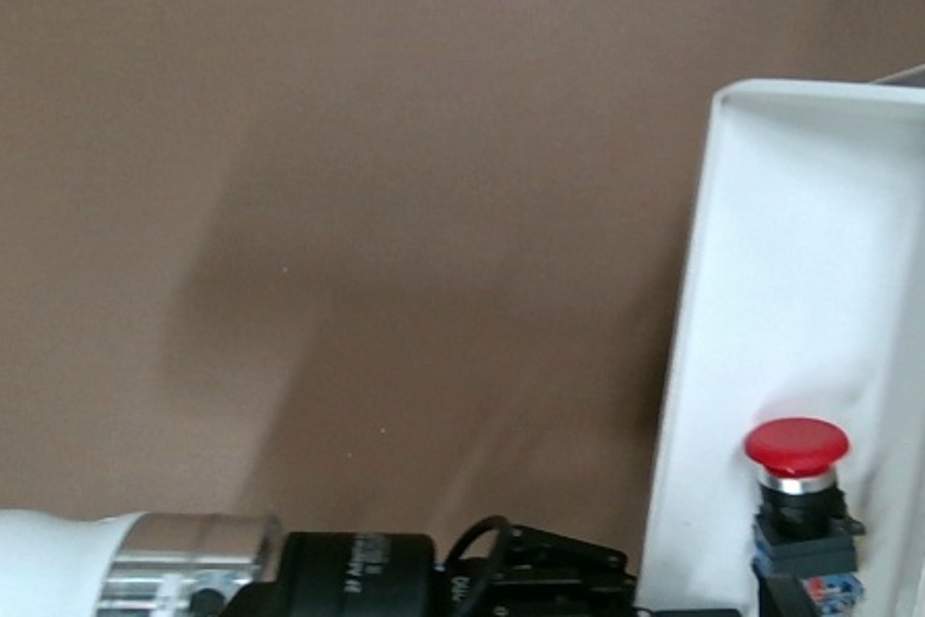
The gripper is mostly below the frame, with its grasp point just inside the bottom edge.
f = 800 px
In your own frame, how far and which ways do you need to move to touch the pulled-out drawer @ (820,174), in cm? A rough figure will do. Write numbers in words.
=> right: ten centimetres, up: nine centimetres and forward: thirteen centimetres
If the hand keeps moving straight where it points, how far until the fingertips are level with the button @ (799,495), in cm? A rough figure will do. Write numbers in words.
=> thirteen centimetres
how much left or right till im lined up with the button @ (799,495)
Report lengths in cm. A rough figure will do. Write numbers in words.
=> right: nine centimetres
